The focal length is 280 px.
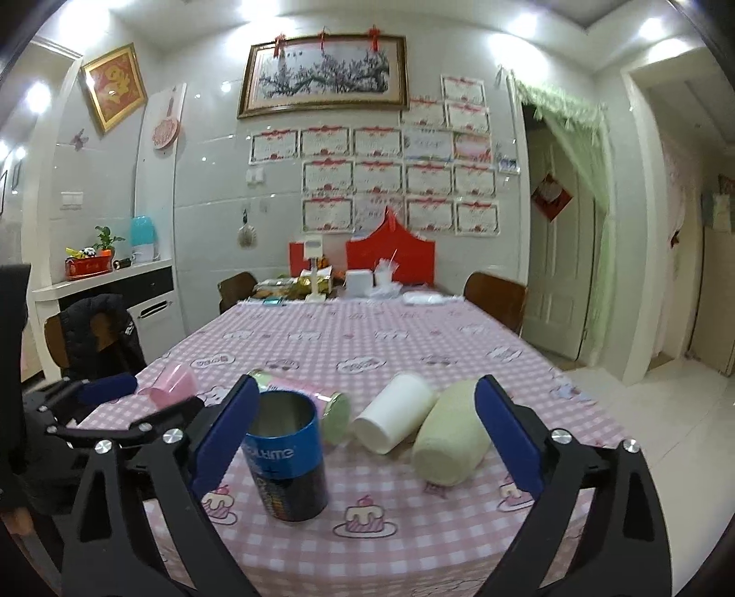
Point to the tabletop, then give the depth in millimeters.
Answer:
(414,340), 648 millimeters

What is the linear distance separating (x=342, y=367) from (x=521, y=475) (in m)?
0.466

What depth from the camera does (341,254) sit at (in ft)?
4.910

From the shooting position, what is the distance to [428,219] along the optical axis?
1470mm

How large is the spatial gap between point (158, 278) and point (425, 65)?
2006mm

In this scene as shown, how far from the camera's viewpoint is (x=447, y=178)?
1.419 m

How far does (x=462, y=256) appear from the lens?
4.985 ft

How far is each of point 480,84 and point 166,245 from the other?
2175mm

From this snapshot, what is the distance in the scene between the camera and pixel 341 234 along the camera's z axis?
1.474m

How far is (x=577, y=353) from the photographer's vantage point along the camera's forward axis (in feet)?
6.191

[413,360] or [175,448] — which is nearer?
[175,448]

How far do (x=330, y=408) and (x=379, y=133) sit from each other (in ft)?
4.837

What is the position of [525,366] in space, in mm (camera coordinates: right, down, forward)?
(313, 130, 484)

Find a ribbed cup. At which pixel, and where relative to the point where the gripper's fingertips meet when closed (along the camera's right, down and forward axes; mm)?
[453,434], offset (79, 87, 102)

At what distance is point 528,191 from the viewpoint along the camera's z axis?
1438mm

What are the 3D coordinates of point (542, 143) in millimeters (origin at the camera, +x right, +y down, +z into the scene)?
(1548, -1375, 1844)

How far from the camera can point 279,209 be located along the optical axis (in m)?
1.428

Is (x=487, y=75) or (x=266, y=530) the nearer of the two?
(x=266, y=530)

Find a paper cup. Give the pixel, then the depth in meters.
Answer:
(395, 420), 0.288 meters

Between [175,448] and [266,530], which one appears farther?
[266,530]
